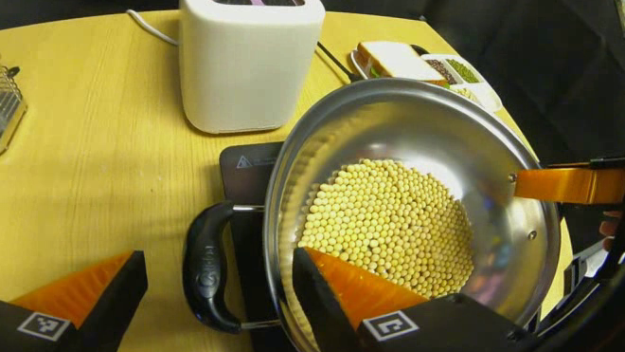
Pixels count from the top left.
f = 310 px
the black induction cooktop seen at <250, 169> camera distance ... 235 millimeters.
range the white toaster seen at <246, 41> to the yellow wooden table seen at <68, 197> ... 236 millimeters.
camera-to-yellow wooden table seen at <68, 197> distance ... 226 millimeters.
the white toaster seen at <246, 41> camera depth ... 208 millimeters.
estimated depth of the steel pot seen at <409, 216> ... 267 millimeters.
